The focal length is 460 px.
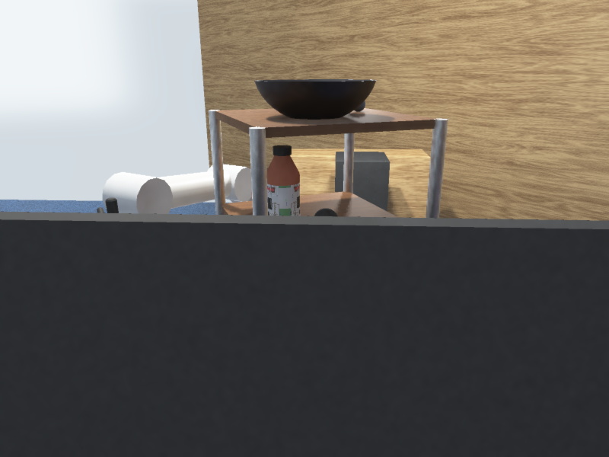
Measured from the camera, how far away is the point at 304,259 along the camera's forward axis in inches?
13.22

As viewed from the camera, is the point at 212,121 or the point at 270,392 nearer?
the point at 270,392

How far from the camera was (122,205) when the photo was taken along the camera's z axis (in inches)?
35.35

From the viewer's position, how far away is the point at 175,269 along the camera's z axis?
0.34 m

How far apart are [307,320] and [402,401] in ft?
0.34

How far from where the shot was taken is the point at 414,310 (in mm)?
343

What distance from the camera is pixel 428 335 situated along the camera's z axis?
349 millimetres

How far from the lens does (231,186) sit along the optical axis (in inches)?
46.84

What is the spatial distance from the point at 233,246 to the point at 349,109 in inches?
17.09

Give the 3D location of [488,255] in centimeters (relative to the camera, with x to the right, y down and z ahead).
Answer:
(13.0, 1.9, 32.6)

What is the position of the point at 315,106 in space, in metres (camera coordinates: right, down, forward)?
(0.016, -0.179, 0.674)

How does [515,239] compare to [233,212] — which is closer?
[515,239]

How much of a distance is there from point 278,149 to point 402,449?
1.565ft

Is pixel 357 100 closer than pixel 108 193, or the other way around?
pixel 357 100

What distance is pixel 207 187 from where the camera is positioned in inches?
43.09

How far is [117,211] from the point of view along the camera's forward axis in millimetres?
565

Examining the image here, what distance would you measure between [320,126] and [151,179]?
1.352 ft

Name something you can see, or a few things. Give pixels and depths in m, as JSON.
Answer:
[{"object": "bowl", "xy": [315, 97], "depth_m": 0.660}, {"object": "bottle", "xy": [283, 183], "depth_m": 0.730}]
